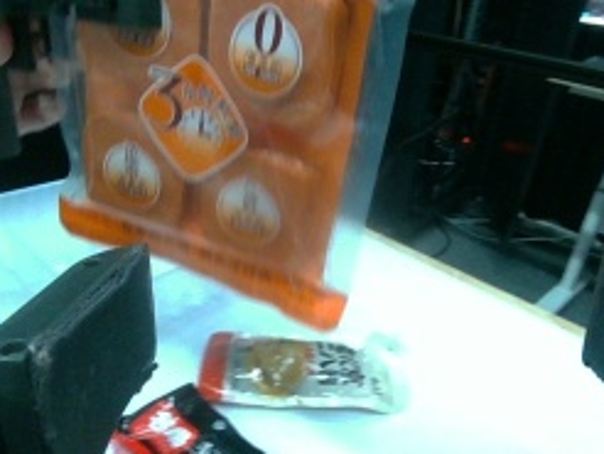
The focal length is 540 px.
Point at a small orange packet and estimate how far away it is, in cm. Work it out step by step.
Position in the image: (300, 371)
Endpoints: (202, 365), (396, 383)
Span in the image = √((396 - 202)² + (383 - 365)²) = 195 px
Actual span ≈ 15.4 cm
Distance from the camera = focal length × actual span / span in the image = 540 × 15.4 / 195 = 42.6 cm
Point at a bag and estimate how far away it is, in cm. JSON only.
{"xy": [227, 141], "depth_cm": 25.4}
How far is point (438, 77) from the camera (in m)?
1.73
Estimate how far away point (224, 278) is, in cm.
28.4
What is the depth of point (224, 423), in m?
0.37
